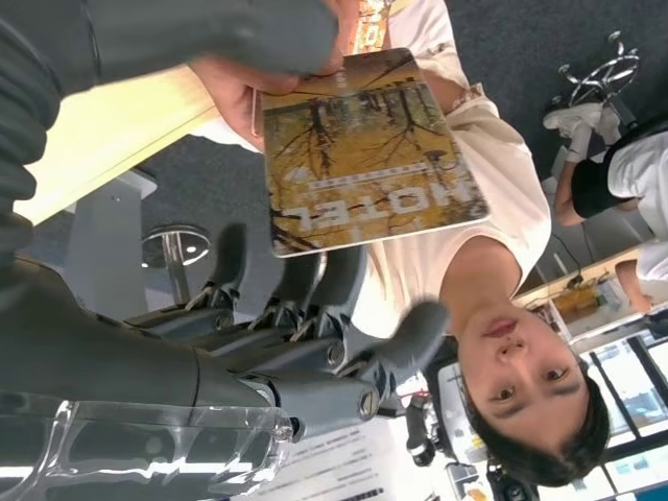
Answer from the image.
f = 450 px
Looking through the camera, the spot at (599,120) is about 2.0 m away.
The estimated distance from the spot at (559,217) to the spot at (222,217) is 1.7 m.
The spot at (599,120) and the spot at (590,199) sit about 0.4 m from each other.
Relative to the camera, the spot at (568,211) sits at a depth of 2.1 m.
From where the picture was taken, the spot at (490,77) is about 1.9 m away.
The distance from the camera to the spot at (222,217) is 2.2 m.
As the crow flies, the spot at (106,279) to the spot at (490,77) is 1.7 m.
